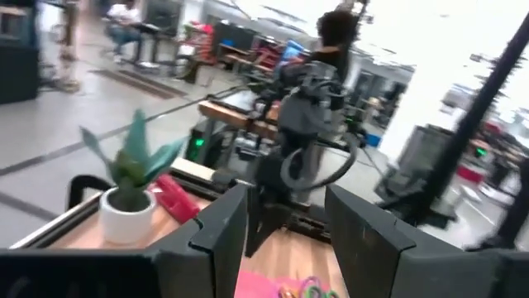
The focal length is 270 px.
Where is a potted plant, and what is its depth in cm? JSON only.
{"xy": [127, 202], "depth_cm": 52.6}
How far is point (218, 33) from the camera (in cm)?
497.2
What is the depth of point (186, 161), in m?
0.92
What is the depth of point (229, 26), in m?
4.89
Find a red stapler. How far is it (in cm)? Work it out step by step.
Pixel: (180, 207)
Opposite edges: (165, 208), (183, 190)
Span in pixels = √((183 - 165)² + (208 - 190)²) = 25 px
True span ≈ 6.1 cm
Depth = focal length × true span / span in pixels = 270 × 6.1 / 25 = 65.9 cm
